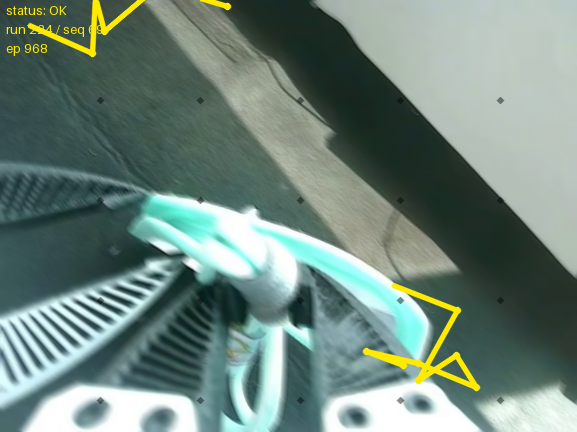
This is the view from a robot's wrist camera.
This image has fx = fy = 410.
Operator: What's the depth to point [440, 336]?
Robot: 38.3 cm
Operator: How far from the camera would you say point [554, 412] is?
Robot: 38.2 cm
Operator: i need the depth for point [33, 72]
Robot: 37.7 cm
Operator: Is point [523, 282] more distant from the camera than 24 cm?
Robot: yes
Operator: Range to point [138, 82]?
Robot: 39.9 cm
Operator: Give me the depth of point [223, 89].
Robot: 41.9 cm
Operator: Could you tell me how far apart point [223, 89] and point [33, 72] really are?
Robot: 17.3 cm
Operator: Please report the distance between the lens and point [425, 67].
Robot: 39.8 cm
